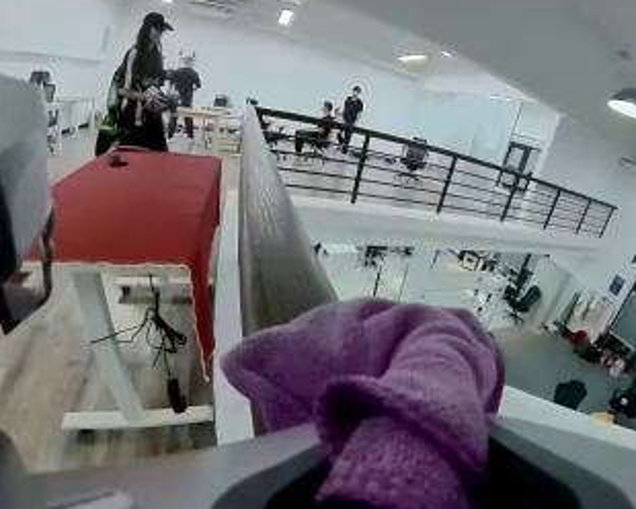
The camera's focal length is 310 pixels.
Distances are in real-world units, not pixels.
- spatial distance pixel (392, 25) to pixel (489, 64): 1.35 meters
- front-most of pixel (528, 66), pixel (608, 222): pixel (528, 66)
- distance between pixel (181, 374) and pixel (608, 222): 7.91 meters
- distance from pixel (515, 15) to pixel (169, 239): 3.93 meters
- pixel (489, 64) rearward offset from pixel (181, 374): 1.70 meters
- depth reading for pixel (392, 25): 2.74 meters
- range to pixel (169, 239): 0.79 meters
